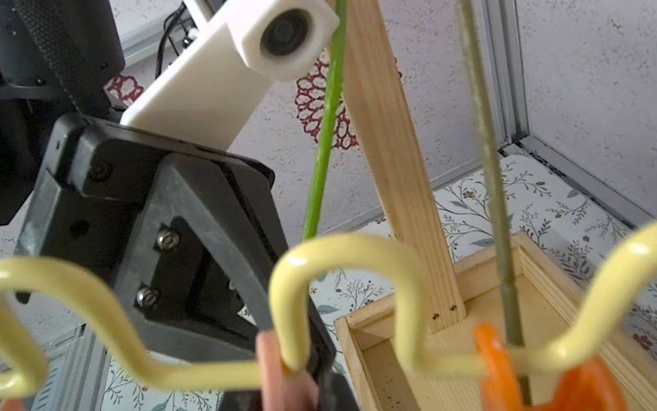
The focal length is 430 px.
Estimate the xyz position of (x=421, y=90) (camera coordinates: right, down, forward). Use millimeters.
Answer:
(145, -172, 680)

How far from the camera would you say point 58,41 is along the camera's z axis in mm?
163

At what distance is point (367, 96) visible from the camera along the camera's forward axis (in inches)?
13.35

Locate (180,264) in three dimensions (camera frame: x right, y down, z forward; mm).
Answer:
(-51, 18, 144)

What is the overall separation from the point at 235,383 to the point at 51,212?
8.6 centimetres

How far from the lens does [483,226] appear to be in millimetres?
611

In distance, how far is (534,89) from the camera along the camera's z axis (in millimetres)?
664

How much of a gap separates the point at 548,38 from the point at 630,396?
0.39 meters

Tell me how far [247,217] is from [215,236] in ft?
0.06

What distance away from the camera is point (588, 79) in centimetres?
54.8

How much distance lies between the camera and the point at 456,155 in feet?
2.51

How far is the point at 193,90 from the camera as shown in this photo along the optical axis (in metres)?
0.15

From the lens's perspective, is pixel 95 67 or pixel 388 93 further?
pixel 388 93

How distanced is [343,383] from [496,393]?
0.03m

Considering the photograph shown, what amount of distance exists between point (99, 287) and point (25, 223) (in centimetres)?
9.3

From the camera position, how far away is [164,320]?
0.14 metres

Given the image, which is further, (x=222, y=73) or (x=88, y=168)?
(x=222, y=73)

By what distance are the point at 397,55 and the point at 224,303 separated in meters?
0.55

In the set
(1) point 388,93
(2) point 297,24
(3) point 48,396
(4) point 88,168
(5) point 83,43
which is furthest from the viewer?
(3) point 48,396

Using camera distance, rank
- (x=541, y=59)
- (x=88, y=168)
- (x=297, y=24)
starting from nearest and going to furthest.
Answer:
(x=88, y=168), (x=297, y=24), (x=541, y=59)

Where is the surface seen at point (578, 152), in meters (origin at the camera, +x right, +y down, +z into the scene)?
(0.348, -0.073, 0.635)

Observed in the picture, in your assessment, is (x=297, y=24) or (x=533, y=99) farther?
(x=533, y=99)

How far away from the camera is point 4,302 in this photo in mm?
65
